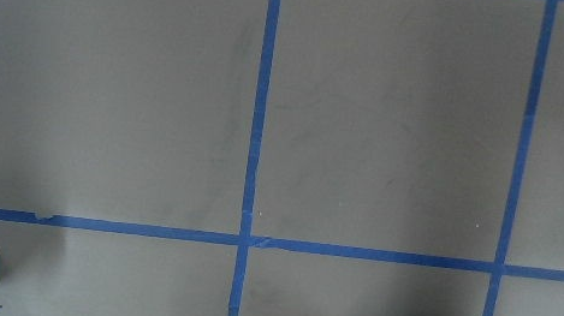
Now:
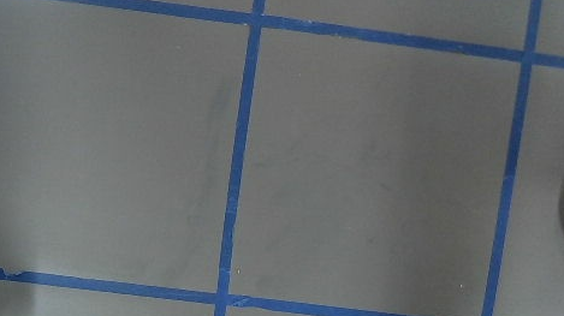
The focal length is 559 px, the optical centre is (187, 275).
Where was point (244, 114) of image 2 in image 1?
[267, 57]
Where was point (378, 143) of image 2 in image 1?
[399, 84]
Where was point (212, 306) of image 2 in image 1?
[235, 248]
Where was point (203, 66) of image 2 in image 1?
[226, 8]
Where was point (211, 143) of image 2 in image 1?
[234, 86]
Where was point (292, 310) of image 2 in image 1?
[312, 250]
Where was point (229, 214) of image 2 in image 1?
[251, 157]
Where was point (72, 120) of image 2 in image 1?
[98, 65]
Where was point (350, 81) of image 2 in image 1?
[373, 21]
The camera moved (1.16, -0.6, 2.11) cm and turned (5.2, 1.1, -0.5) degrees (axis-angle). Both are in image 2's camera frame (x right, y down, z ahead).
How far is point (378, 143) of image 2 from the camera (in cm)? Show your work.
Same point in image 1: (399, 84)
Lens distortion: small
With the camera's turn undone = (399, 84) rotated by (-5.2, -1.1, 0.5) degrees = (383, 142)
Disparity in x = 383 − 378 = 5 px, too small to triangulate
Depth ≈ 47.9 cm
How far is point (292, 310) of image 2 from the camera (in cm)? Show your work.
Same point in image 1: (312, 250)
Lens distortion: small
With the camera's turn undone = (312, 250) rotated by (-5.2, -1.1, 0.5) degrees = (301, 302)
Disparity in x = 301 − 292 = 9 px, too small to triangulate
Depth ≈ 49.2 cm
